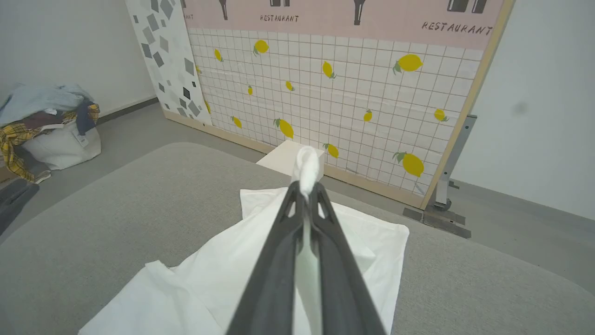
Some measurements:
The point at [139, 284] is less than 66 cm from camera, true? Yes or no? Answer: Yes.
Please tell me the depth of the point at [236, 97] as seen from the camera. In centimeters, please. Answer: 121.8 cm.
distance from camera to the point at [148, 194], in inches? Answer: 20.7 in.
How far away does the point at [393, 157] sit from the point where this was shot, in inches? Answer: 35.9 in.
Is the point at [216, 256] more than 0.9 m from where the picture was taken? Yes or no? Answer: No.
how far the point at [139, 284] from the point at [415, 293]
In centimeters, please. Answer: 42.5 cm.
